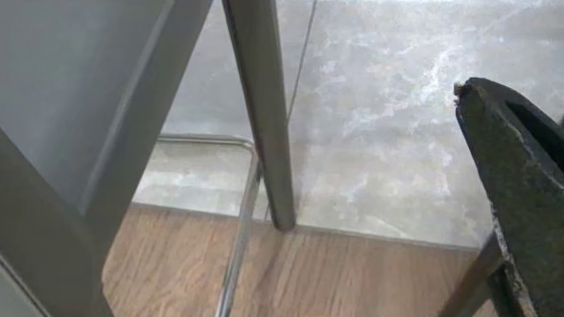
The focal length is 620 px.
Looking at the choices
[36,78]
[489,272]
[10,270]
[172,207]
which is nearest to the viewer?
[10,270]

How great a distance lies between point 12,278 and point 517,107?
0.17 meters

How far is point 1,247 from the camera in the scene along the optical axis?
0.19 m

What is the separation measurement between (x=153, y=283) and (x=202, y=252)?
0.264 ft

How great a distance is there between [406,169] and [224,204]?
0.27 meters

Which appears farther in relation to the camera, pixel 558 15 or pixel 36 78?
pixel 558 15

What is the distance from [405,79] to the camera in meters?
1.07

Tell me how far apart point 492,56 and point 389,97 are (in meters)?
0.20

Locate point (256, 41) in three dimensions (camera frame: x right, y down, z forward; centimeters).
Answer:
(-2.6, -11.3, 59.1)

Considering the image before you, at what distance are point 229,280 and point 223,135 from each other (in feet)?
0.91

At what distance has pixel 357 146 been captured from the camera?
0.98 m

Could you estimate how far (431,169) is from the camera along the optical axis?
3.118 ft

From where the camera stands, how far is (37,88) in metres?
0.28

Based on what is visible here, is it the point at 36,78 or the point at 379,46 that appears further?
the point at 379,46

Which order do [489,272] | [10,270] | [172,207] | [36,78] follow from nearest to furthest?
[10,270], [36,78], [489,272], [172,207]

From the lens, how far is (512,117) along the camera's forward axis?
0.361ft

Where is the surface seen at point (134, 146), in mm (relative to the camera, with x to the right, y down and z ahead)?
(-71, -6, 286)

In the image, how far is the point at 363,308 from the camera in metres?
0.81

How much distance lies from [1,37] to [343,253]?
631mm

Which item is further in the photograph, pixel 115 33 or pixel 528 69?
pixel 528 69

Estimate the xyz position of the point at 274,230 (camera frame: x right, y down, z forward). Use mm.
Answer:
(-15, 102, 891)

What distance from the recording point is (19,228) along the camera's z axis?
202mm

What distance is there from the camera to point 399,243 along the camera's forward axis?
34.40 inches
